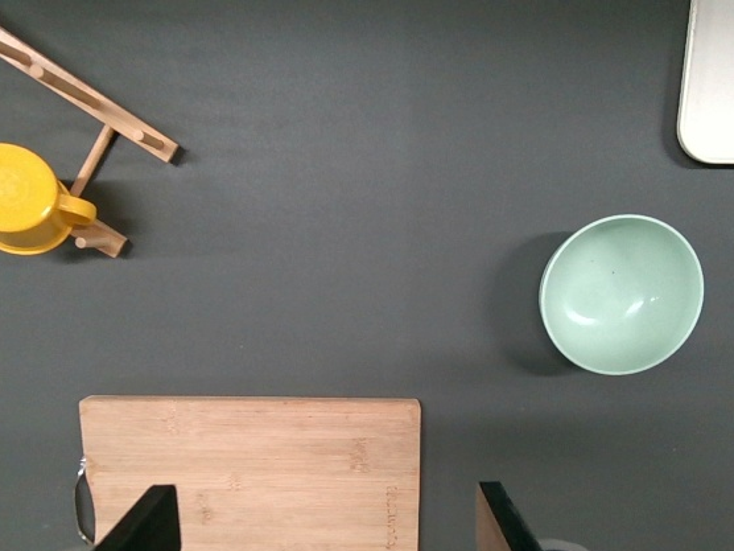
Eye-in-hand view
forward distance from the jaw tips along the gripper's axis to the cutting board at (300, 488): 32.6 centimetres.
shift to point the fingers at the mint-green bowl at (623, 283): 24.8 centimetres right; 7.1 centimetres up.
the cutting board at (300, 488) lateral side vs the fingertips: Left.
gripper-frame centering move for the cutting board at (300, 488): 5.0 centimetres left; 12.9 centimetres down.
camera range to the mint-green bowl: 46.2 centimetres.
